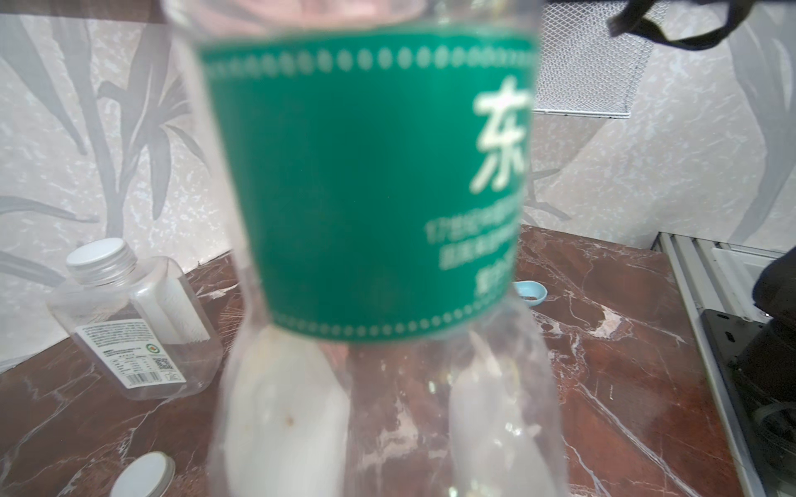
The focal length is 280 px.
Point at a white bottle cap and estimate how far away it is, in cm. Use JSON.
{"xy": [145, 478], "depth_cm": 23.4}
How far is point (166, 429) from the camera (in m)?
0.276
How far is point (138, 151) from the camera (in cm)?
43.5
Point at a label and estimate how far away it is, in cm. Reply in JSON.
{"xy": [122, 342], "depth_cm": 26.0}
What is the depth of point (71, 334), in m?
0.245
